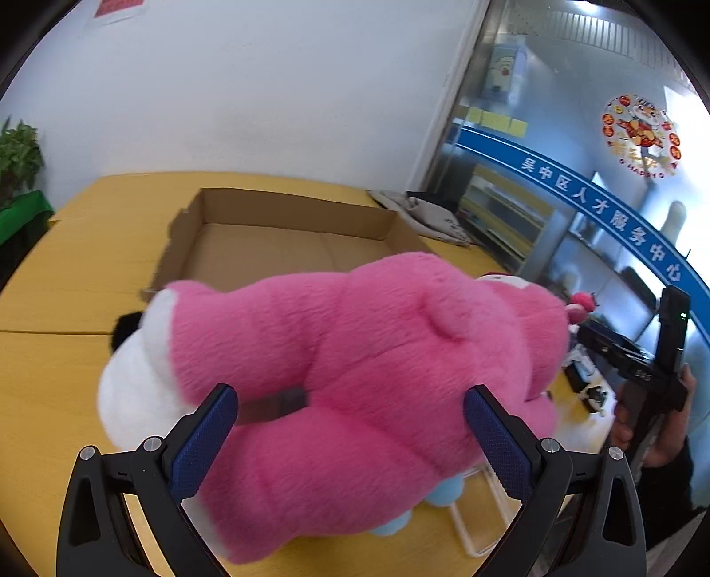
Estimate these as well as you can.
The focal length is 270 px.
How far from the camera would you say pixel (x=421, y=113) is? 0.91 m
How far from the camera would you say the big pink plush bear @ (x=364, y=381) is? 0.12 m
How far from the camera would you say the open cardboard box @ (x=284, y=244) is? 0.51 m
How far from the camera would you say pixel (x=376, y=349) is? 0.12 m
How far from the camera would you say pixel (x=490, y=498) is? 0.23 m
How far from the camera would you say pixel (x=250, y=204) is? 0.49 m
